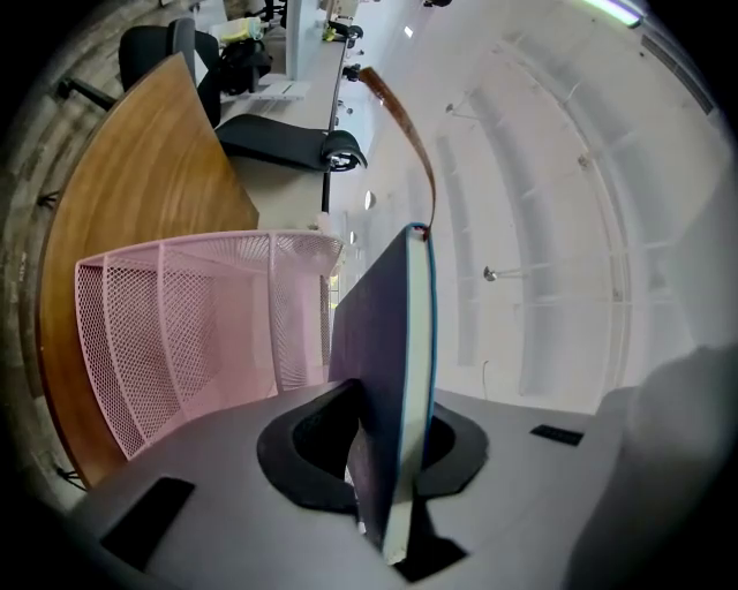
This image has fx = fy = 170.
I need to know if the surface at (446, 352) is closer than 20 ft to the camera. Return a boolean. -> True
